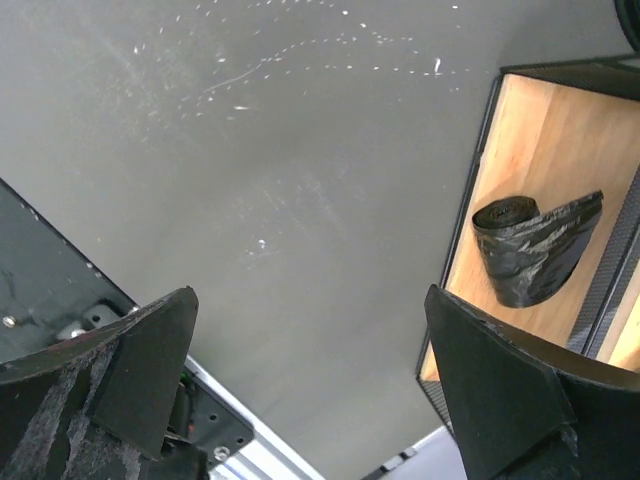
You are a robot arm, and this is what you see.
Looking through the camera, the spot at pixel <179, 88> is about 27.8 cm away.
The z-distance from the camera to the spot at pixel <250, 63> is 28.1 cm.
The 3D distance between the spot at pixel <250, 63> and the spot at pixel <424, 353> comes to 30.5 cm.
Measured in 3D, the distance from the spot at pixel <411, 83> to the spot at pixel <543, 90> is 10.7 cm.
